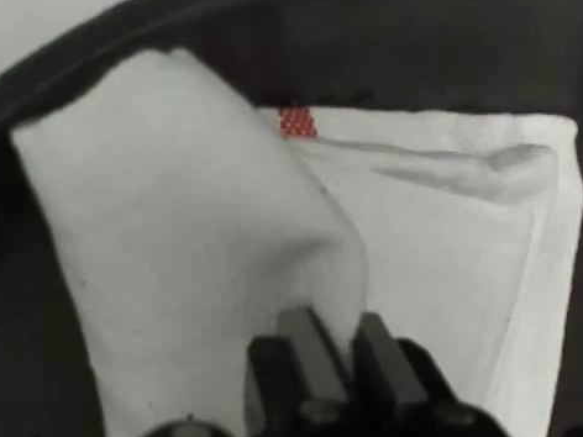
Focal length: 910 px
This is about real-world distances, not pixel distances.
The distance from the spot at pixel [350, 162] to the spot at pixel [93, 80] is 7.2 centimeters.
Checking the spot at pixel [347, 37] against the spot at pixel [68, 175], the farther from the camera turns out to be the spot at pixel [347, 37].
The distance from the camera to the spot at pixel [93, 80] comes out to 17.5 centimeters.
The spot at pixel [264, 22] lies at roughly 19.1 centimeters from the camera.
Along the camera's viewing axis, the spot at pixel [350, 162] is 22.3 centimeters out.
